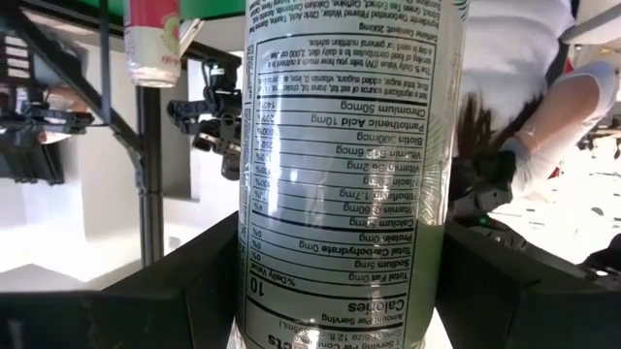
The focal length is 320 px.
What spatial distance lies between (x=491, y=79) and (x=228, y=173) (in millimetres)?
655

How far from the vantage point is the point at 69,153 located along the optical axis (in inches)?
131.66

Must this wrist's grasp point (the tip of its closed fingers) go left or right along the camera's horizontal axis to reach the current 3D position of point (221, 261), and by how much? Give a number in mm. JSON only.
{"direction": "left", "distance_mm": 32}

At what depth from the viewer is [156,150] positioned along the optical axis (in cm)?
60.4

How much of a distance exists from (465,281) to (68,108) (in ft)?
6.36

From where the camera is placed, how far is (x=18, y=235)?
3.61 metres

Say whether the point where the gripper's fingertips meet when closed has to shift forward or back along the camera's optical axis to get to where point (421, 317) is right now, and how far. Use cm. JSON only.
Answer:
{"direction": "back", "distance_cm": 3.0}

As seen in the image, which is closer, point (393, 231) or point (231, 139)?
point (393, 231)

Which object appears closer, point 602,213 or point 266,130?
point 266,130

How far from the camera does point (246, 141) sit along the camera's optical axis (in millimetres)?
80

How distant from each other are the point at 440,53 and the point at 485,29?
2.492ft

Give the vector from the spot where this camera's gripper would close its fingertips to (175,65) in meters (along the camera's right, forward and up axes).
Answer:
(-0.190, 0.310, 0.165)

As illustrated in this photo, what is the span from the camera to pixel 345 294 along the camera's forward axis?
0.07 m

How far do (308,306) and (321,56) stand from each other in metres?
0.05

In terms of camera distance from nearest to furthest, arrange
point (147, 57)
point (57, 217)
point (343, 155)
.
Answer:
1. point (343, 155)
2. point (147, 57)
3. point (57, 217)

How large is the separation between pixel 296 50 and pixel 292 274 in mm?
49

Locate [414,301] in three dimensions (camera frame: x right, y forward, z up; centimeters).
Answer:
(2.5, 7.6, -3.0)

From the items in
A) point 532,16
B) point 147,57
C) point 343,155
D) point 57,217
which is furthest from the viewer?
point 57,217

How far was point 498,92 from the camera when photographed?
0.72 metres

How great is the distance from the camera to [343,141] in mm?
67

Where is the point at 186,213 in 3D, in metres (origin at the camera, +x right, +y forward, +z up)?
(-1.760, 4.531, -0.547)

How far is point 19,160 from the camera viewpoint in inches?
131.56

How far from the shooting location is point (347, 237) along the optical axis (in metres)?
0.07

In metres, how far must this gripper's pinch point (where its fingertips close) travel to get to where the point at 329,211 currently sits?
0.04

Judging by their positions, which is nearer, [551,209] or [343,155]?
[343,155]

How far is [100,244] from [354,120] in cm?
434.1

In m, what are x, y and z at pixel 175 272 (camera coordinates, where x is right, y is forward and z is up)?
(-0.028, 0.065, -0.020)
